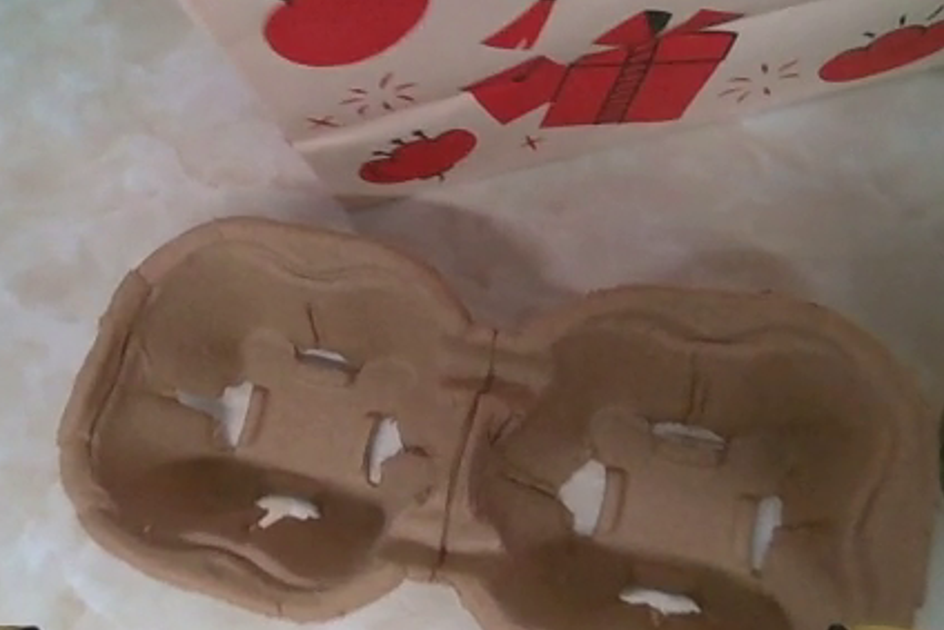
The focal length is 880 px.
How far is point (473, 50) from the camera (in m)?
0.21
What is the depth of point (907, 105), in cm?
27.5
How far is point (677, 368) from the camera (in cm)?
22.9
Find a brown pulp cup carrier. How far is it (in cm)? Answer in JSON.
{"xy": [657, 481], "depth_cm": 25.0}
